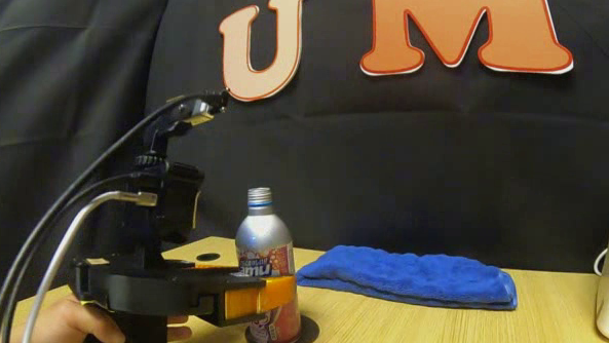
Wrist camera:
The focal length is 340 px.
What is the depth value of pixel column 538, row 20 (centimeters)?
That's 38.3 centimeters.
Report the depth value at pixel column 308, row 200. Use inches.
Maybe 26.9 inches.
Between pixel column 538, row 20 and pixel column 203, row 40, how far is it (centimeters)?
Estimated: 81.1 centimeters.
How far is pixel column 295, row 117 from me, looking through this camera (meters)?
Depth: 0.671 meters.
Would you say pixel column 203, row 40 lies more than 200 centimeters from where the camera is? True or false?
False.
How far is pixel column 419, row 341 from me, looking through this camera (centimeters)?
Pixel column 419, row 341 sits about 31.6 centimeters away.
